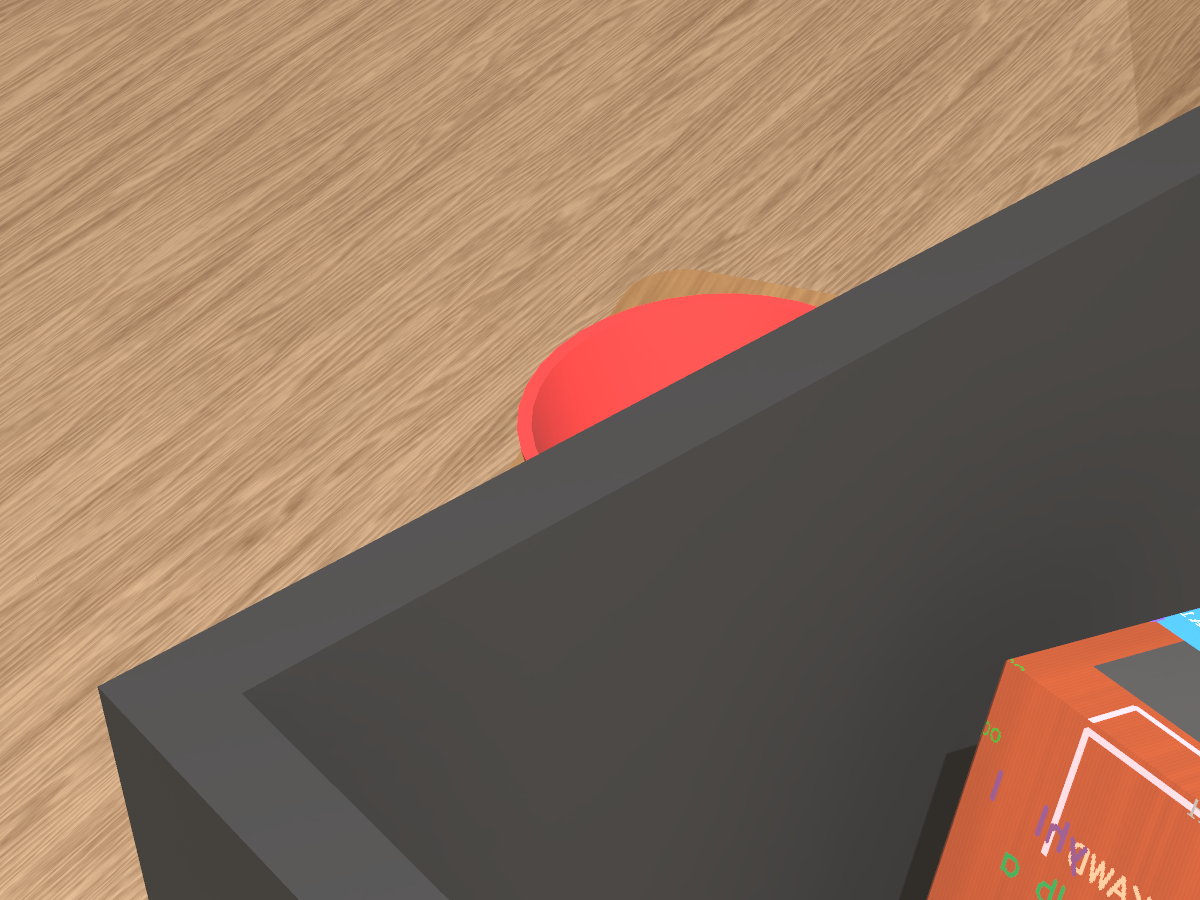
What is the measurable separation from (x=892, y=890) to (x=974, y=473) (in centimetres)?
7.4

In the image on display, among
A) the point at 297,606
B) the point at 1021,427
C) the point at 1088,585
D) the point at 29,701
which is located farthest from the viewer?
the point at 29,701

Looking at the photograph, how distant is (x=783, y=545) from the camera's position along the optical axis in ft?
1.149

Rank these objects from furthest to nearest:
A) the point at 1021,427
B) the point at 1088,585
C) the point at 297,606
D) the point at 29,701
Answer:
1. the point at 29,701
2. the point at 1088,585
3. the point at 1021,427
4. the point at 297,606

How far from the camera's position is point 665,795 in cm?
36.0

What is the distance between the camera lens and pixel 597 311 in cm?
213.4

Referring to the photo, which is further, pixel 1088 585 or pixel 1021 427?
pixel 1088 585

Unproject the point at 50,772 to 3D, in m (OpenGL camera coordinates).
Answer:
(-0.355, -0.208, -1.776)

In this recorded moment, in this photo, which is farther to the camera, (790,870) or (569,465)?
(790,870)

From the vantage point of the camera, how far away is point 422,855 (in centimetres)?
33.4

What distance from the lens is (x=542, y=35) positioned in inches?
97.03

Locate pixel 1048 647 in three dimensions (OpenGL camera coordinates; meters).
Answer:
(0.066, -0.029, -0.403)

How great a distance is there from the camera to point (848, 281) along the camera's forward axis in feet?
7.037

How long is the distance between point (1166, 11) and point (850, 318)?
7.120 feet

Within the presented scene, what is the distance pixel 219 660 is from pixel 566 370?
0.929 ft

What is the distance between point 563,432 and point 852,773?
0.210 meters

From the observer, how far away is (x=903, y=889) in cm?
41.1

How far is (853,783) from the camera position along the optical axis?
0.388 meters

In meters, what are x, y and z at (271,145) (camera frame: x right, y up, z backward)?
(-0.280, 0.260, -2.348)

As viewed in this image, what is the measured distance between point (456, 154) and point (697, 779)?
1983mm

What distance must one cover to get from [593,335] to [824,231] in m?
1.630

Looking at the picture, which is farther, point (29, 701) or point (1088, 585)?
point (29, 701)

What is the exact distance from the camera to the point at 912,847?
406 millimetres
